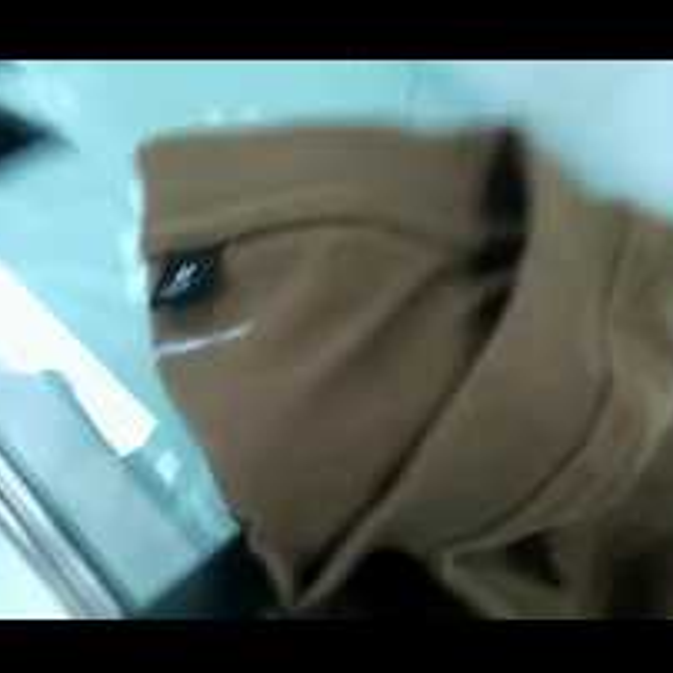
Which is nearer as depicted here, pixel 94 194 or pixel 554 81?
pixel 554 81

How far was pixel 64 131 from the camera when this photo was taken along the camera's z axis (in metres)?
0.455

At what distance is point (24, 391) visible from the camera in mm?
470

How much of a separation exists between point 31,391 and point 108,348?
0.227ft

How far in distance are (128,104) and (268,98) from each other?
9.4 centimetres

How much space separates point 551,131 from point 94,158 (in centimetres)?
26.0

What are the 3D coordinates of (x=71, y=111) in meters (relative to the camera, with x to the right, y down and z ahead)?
(-0.156, -0.133, 0.453)

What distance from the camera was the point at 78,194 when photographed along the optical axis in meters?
0.450

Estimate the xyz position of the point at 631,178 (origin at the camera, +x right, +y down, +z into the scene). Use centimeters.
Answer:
(11.3, -6.1, 30.6)

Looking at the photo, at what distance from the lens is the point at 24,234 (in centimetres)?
46.9

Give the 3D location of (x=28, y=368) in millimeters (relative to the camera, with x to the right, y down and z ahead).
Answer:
(-193, 20, 469)

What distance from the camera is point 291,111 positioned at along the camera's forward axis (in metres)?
0.381

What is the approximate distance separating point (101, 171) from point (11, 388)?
0.492 feet

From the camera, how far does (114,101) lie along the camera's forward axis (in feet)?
1.434

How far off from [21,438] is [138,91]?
223 mm

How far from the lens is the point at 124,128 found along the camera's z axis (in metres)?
0.434

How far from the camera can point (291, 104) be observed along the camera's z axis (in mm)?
381

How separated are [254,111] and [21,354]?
0.707 ft

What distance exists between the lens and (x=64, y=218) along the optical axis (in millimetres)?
455

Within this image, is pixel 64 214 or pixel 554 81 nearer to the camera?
pixel 554 81
